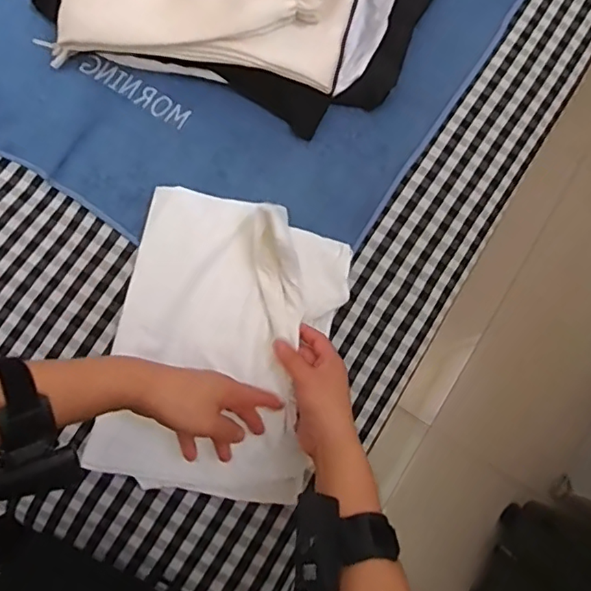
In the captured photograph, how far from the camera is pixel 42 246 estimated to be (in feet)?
2.05

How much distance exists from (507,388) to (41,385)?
1.19m

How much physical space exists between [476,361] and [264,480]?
0.94 metres

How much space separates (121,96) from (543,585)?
42.90 inches

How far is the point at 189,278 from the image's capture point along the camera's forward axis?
1.946 feet

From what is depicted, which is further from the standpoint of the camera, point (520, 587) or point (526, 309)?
point (526, 309)

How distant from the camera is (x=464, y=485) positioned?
1.36 m

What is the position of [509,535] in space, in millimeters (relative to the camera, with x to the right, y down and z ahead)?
(469, 525, 1198)

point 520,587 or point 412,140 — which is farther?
point 520,587

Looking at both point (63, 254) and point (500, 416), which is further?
point (500, 416)

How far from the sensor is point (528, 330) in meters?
1.34

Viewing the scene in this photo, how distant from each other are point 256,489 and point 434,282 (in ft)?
1.02

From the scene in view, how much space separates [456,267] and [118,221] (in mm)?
401

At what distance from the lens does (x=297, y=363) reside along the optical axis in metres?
0.54

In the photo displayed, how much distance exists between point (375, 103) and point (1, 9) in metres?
0.49

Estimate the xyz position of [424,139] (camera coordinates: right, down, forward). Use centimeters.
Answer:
(15.7, -19.0, 66.7)

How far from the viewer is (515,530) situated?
1.18 m

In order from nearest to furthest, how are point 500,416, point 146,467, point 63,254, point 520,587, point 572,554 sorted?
point 146,467 < point 63,254 < point 572,554 < point 520,587 < point 500,416

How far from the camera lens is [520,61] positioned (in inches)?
27.99

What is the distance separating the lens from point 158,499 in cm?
56.9

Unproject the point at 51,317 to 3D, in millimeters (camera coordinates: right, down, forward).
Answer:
(-267, 24, 600)

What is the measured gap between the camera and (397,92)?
0.68 metres

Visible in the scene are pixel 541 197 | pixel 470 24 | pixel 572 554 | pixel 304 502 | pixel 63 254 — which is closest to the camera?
pixel 304 502
